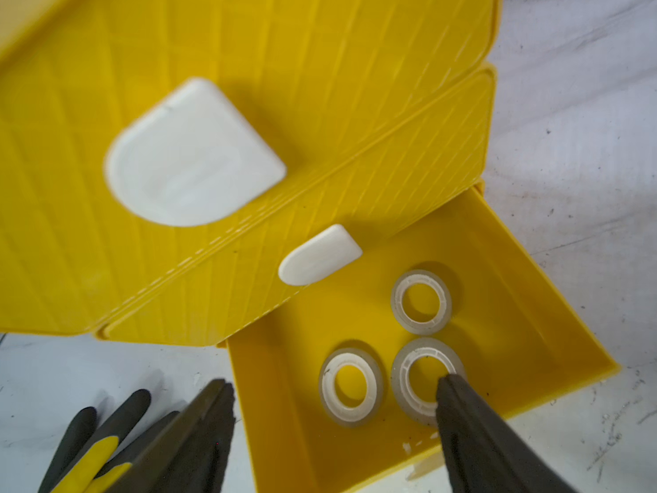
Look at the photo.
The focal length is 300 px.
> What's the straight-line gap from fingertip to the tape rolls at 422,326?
12.9 centimeters
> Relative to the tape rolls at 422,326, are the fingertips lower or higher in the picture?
lower
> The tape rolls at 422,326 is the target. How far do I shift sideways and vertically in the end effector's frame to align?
6.1 centimeters to the right / 6.5 centimeters down
